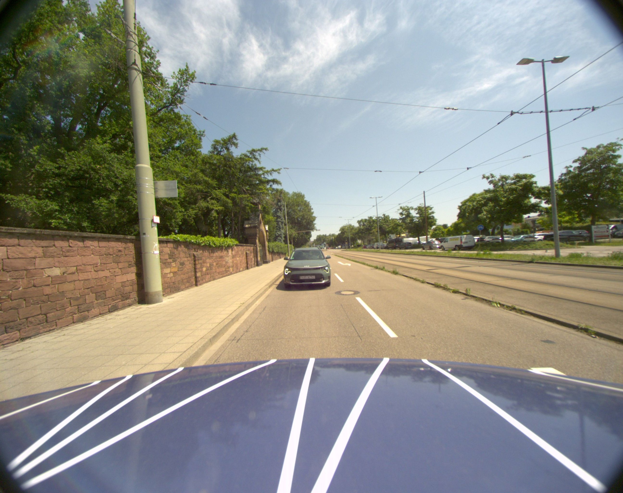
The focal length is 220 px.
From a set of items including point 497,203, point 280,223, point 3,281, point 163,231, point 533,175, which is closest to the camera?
point 3,281

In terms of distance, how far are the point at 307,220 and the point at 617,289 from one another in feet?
178

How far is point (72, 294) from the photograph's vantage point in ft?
15.1

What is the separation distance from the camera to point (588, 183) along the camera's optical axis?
22.5 m

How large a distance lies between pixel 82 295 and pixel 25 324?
3.33ft

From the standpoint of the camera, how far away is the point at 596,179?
20.8 metres

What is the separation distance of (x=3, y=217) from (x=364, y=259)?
99.6ft

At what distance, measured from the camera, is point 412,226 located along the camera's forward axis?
44.7 m

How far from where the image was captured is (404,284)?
913 cm

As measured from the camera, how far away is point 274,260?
27.1 m

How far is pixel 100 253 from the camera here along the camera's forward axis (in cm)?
527

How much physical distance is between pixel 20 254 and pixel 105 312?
2051 mm

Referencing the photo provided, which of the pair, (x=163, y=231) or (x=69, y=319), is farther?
(x=163, y=231)

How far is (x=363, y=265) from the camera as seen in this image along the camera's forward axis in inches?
711

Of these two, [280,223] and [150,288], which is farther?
[280,223]

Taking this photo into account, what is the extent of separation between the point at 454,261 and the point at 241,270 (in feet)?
50.4

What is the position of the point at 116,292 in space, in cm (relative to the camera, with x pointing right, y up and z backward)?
(-502, -110, -560)

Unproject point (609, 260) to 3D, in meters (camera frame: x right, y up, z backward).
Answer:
(12.39, -0.48, -9.13)

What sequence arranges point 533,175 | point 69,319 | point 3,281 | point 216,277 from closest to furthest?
point 3,281
point 69,319
point 216,277
point 533,175

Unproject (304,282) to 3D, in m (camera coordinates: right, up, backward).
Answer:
(-0.31, -1.19, -7.88)

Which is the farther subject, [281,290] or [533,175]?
[533,175]

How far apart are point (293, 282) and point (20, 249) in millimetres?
6065

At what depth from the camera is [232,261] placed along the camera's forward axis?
13.6m
